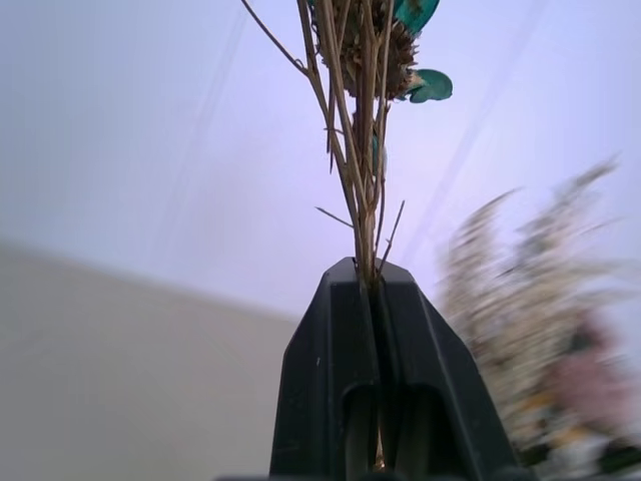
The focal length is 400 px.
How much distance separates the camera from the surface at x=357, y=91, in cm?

9.2

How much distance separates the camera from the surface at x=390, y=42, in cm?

9.5

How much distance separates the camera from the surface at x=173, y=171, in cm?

54.4

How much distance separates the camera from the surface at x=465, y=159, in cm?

62.4

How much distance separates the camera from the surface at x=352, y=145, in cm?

9.0

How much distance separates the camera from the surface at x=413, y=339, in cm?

6.7

